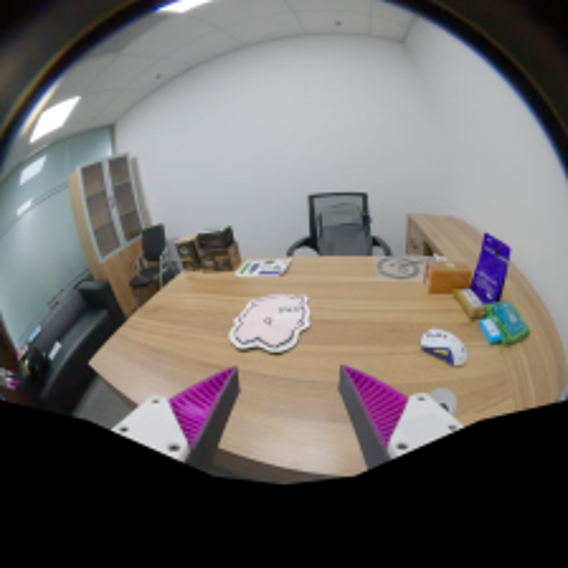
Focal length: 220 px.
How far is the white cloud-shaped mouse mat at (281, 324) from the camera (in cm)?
55.6
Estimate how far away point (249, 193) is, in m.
1.912
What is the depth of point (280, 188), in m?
1.821
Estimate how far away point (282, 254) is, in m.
2.132
